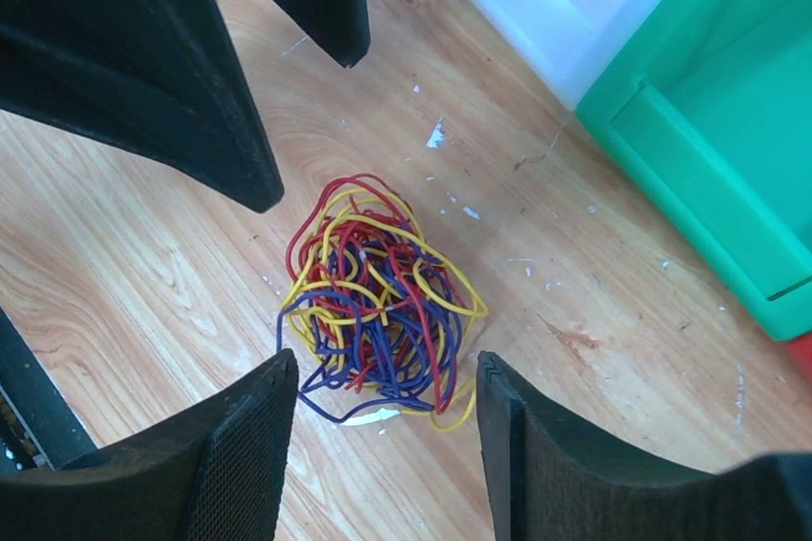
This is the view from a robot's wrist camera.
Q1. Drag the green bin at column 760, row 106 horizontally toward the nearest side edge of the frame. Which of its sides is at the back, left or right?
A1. left

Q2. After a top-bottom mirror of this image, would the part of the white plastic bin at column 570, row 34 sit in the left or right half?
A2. right

